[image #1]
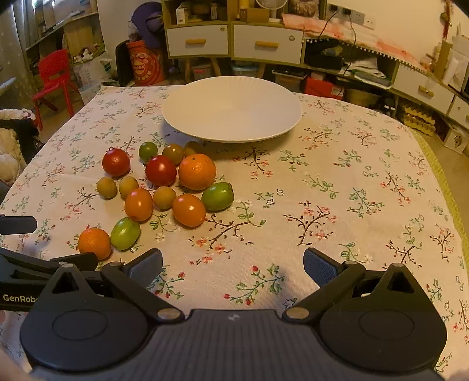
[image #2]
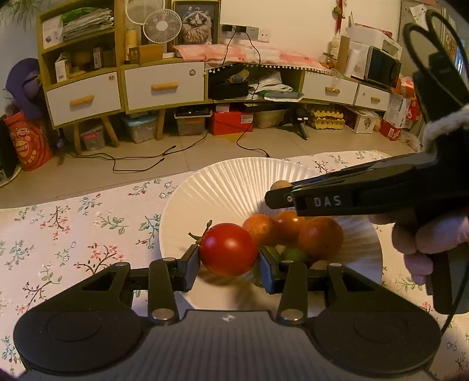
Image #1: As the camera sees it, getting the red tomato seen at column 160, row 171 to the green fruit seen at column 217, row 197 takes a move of 0.067 meters to the right, 0.030 meters down and 0.026 meters back.
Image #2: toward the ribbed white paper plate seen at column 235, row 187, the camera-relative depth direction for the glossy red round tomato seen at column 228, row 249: farther
